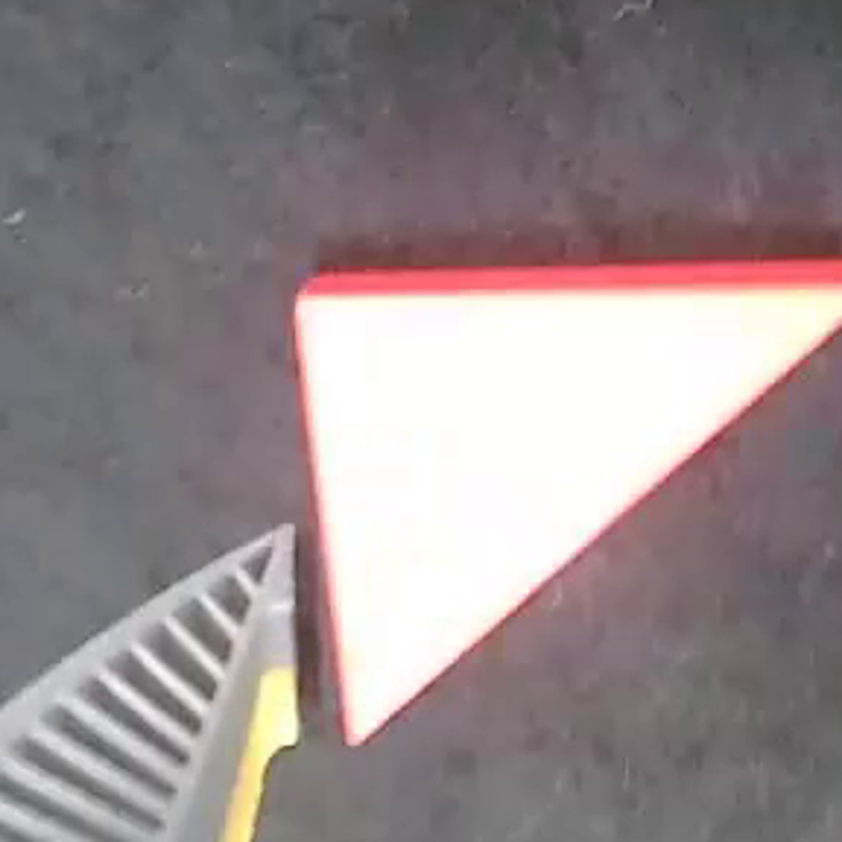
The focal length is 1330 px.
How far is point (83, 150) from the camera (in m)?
0.18
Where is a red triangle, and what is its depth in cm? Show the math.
Position in the image: (501, 428)
Opposite edges: (406, 272), (617, 515)
Span in pixels = √((617 - 406)² + (515 - 272)²) = 322 px
True span ≈ 4.2 cm
Depth = focal length × true span / span in pixels = 1330 × 4.2 / 322 = 17.3 cm
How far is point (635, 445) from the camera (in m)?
0.17
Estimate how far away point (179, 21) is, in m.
0.17
